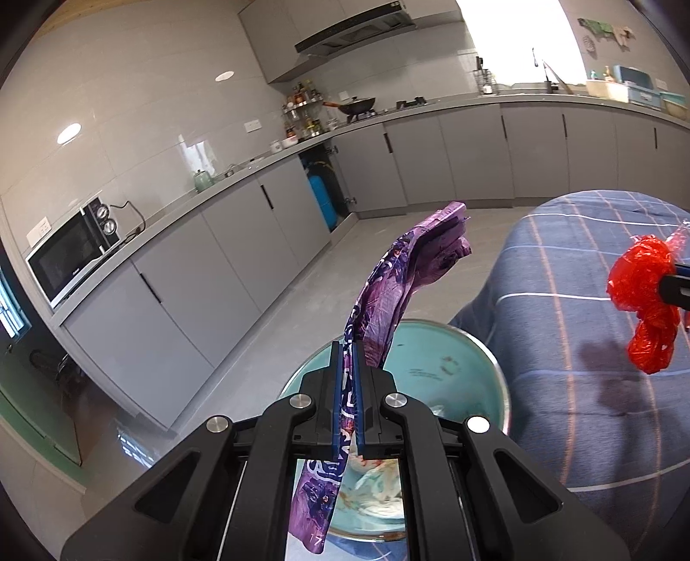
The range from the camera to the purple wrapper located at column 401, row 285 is 0.117 meters.
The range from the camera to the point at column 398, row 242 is 0.122 meters.
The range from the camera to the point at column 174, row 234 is 0.943 meters.
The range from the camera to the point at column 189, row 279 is 1.019 meters.
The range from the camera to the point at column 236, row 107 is 1.700 meters.
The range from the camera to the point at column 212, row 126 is 1.560 meters.
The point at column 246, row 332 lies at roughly 1.319 meters from the camera.
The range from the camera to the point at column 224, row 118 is 1.630 meters.
